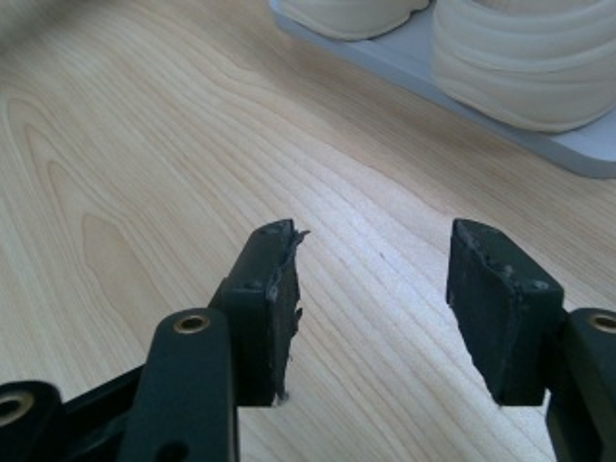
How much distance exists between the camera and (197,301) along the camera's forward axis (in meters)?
0.197

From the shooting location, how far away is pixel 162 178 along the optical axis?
0.240 m

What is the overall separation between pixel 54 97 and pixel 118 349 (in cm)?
20.6

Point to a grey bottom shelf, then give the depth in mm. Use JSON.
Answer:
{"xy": [597, 153], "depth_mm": 163}

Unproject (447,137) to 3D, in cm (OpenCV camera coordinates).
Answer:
(6.9, -4.6, 20.1)

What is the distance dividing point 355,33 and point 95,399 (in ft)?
0.716

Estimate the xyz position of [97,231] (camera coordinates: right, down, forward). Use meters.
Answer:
(-0.113, 0.000, 0.235)

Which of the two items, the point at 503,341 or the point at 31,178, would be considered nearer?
the point at 503,341

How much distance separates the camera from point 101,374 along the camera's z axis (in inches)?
7.62

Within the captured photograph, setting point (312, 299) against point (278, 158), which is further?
point (278, 158)

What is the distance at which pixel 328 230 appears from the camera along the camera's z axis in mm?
195

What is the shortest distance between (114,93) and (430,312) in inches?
9.91

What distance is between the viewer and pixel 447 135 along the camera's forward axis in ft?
0.660

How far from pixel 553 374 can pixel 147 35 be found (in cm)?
33.7

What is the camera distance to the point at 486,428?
141 millimetres

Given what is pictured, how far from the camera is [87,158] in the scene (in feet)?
0.872

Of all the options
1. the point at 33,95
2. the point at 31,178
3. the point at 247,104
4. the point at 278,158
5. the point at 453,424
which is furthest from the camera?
the point at 33,95

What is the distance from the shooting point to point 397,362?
15.9cm
